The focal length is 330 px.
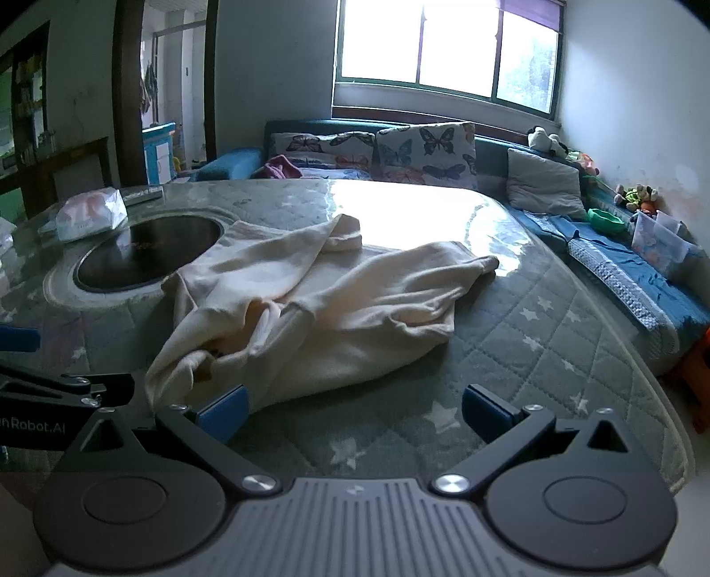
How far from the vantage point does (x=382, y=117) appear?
6.657 ft

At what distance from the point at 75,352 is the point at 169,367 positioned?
0.14 meters

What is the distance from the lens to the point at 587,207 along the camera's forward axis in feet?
5.87

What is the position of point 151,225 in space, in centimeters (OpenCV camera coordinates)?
(-32.7, -13.4, 44.2)

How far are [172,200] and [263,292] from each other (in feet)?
1.44

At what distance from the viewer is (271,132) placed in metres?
1.72

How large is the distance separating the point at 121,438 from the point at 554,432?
0.11 meters

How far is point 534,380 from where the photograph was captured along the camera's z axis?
0.23m

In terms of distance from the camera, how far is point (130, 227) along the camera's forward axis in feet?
1.43

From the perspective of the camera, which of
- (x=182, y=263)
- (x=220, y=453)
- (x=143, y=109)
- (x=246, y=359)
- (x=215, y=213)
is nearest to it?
(x=220, y=453)

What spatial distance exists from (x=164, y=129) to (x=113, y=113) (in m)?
0.95

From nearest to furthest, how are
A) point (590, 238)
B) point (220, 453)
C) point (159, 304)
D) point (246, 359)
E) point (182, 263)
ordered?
point (220, 453), point (246, 359), point (159, 304), point (182, 263), point (590, 238)

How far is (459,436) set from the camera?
188 mm

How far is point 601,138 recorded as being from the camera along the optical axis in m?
1.71

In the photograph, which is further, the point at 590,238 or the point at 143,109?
the point at 143,109

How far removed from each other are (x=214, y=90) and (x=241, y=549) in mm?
2266

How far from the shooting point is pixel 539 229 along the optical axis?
57.64 inches

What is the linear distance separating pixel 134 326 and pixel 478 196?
2.174 ft

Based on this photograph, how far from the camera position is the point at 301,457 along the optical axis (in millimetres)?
172

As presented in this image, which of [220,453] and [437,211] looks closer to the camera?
[220,453]

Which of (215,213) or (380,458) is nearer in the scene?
(380,458)

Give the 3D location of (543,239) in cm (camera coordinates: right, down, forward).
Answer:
(94.0, -35.0, 143.9)

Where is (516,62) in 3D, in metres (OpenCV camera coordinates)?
(1.371, -2.112, 1.983)
